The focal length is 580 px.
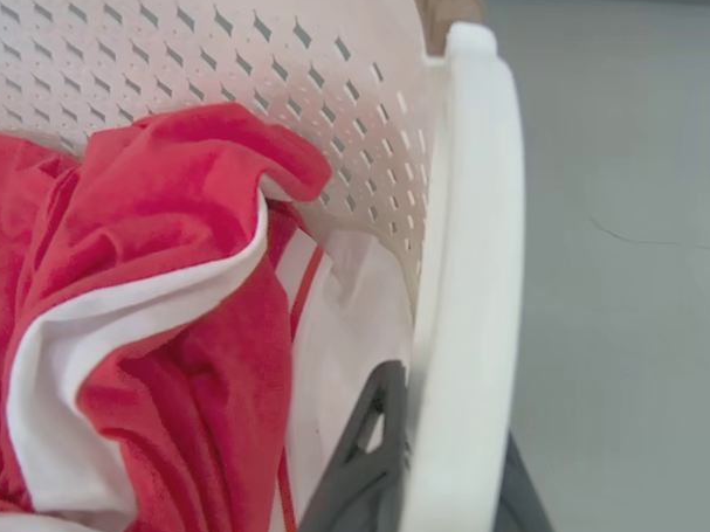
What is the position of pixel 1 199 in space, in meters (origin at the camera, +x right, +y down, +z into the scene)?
(-0.124, -0.023, 0.218)

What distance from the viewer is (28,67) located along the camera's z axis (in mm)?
211

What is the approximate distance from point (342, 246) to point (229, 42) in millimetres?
70

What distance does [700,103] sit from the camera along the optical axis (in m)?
0.26

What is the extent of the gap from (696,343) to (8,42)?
272 millimetres

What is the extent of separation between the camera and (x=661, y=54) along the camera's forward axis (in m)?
0.27

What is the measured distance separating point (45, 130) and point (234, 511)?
6.18 inches

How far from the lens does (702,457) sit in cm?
20.3

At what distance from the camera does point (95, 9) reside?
19.2cm

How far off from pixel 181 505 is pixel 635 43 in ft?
0.89

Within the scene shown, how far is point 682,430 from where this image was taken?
0.21m

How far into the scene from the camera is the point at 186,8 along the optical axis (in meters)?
0.18

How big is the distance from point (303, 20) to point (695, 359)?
7.49 inches

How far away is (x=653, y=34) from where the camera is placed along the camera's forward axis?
0.888ft

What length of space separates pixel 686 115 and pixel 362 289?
0.18 metres

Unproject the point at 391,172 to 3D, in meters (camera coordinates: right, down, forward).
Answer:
(0.011, -0.028, 0.175)

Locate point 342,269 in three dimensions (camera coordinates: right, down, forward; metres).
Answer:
(-0.004, 0.001, 0.194)

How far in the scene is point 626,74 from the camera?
26.7cm
